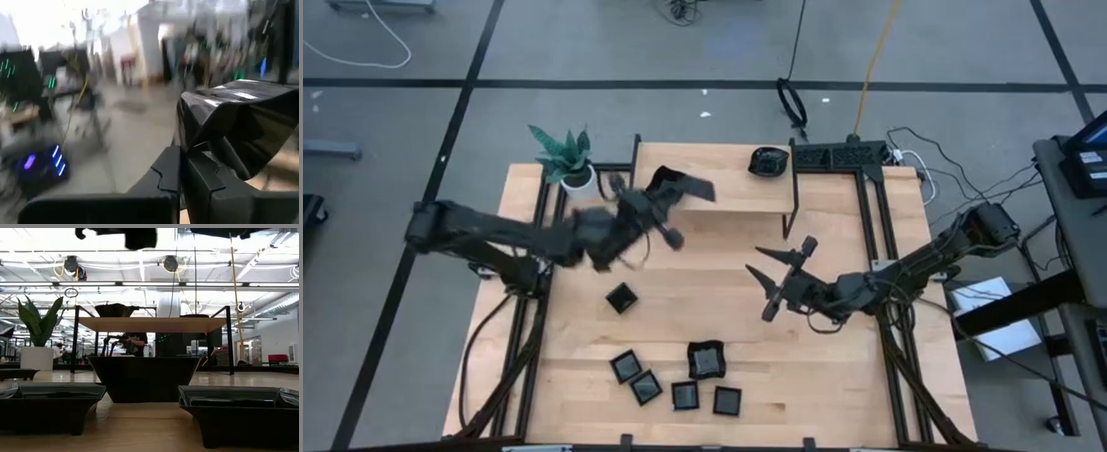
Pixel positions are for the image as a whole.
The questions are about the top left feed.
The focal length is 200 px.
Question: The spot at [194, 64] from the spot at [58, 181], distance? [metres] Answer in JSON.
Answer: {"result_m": 3.537}

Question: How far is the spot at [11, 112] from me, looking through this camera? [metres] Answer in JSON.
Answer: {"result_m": 2.415}

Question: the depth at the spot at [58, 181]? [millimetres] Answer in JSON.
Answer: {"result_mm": 2308}

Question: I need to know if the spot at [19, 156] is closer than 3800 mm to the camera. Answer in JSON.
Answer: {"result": true}

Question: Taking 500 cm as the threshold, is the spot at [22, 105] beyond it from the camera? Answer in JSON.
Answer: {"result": false}

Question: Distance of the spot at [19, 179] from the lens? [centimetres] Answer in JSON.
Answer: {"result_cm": 206.8}

